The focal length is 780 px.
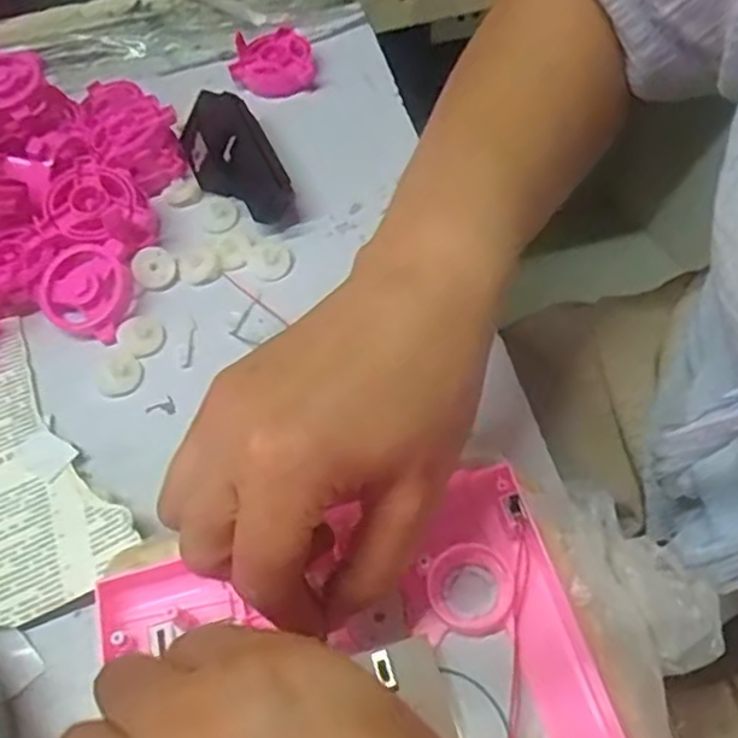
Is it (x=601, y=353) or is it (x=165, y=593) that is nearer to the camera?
(x=165, y=593)

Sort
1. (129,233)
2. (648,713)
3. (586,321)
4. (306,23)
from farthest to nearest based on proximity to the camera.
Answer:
1. (306,23)
2. (586,321)
3. (129,233)
4. (648,713)

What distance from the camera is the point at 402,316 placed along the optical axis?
236mm

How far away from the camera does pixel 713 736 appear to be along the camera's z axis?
1.117ft

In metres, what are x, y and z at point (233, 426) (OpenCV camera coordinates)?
(-0.038, 0.016, 0.218)

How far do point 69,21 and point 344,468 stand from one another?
18.24 inches

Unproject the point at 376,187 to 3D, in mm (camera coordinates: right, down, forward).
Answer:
(4, -106, 454)

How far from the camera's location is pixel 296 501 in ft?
0.70

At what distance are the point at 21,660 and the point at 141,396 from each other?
0.424ft

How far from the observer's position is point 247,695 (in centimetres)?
19.2

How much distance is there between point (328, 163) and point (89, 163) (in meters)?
0.14

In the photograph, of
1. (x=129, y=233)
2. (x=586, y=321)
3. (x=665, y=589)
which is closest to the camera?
(x=665, y=589)

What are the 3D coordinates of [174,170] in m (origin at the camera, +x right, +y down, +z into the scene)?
(-0.114, -0.116, 0.455)

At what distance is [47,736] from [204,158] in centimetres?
30.5

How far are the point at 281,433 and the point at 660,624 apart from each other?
157mm

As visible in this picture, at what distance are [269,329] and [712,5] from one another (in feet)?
0.78

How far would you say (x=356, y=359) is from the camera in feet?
0.74

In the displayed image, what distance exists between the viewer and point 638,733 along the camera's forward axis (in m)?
0.25

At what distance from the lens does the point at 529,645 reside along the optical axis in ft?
0.87

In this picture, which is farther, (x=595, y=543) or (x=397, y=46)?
(x=397, y=46)

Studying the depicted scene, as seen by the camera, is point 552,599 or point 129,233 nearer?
point 552,599

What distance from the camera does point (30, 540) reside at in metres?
0.34

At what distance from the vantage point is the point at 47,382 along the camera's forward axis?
0.39 metres
